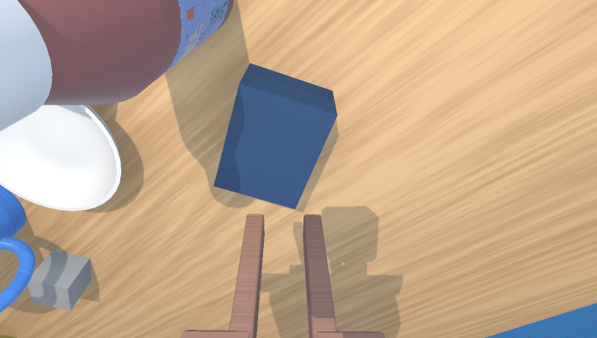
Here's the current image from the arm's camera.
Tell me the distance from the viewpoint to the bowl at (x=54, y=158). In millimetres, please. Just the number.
224

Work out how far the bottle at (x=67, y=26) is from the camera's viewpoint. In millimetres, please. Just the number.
61

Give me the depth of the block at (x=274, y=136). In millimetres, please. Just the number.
174

